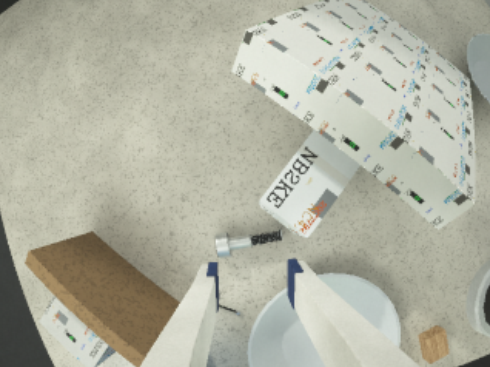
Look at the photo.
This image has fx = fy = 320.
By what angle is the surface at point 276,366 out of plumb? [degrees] 57 deg
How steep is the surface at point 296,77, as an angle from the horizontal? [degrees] 57 deg
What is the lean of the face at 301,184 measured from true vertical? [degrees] 90 deg
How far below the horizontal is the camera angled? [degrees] 82 deg
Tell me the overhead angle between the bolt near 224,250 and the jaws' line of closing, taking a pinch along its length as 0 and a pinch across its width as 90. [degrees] 8 deg
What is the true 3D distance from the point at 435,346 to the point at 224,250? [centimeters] 23 cm
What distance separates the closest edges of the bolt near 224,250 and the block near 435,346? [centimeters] 18 cm
